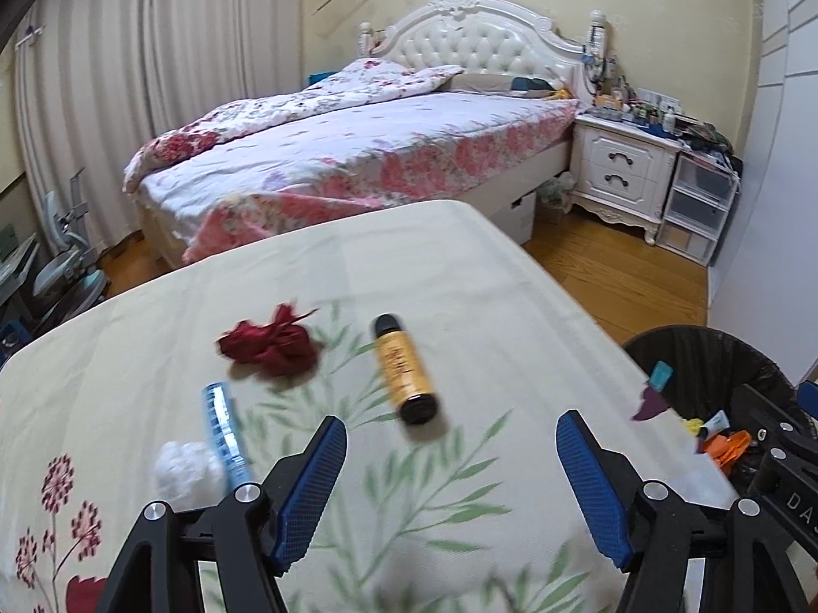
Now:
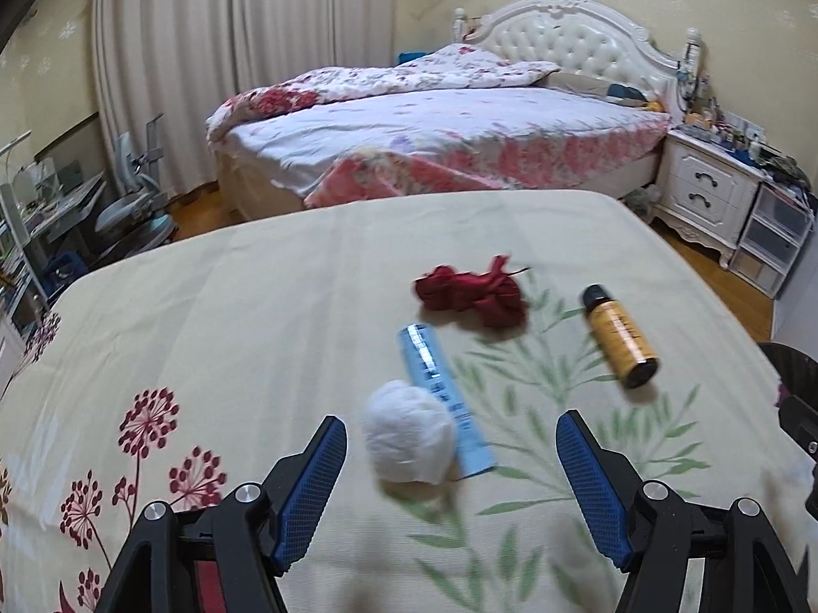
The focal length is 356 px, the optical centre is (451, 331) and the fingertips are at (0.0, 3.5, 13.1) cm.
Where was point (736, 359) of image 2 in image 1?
[578, 368]
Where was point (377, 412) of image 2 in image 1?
[156, 469]
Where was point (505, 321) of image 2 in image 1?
[290, 369]
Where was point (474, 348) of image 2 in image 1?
[265, 398]
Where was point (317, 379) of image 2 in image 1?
[153, 439]
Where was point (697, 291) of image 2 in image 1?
[539, 292]
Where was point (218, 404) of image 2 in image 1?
[96, 465]
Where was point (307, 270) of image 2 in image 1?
[159, 336]
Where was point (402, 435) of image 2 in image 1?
[170, 489]
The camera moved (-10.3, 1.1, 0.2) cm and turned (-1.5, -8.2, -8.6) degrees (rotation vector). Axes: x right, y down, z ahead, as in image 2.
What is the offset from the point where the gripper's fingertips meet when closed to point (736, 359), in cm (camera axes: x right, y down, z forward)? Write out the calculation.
In image 1: (578, 368)
Lens distortion: too large to triangulate
Estimated depth ≈ 19.3 cm
Right of the camera ≈ 20.5 cm
Down from the camera ≈ 2.0 cm
Offset = (right, down, depth) - fingertips = (20.5, 2.0, 19.3) - (0.0, 3.5, 13.1) = (20.5, -1.5, 6.2) cm
Would the fingertips close on that exact spot? no
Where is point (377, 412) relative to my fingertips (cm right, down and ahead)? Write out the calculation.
In image 1: (156, 469)
Lens distortion: too large to triangulate
Estimated depth ≈ 13.7 cm
Right of the camera = (x - centre x) * depth / focal length = (377 - 451) * 13.7 / 356 = -2.8 cm
Down from the camera = (y - centre y) * depth / focal length = (412 - 331) * 13.7 / 356 = 3.1 cm
Offset = (right, down, depth) - fingertips = (-2.8, 3.1, 13.7) - (0.0, 3.5, 13.1) = (-2.8, -0.4, 0.6) cm
Would the fingertips close on that exact spot? maybe
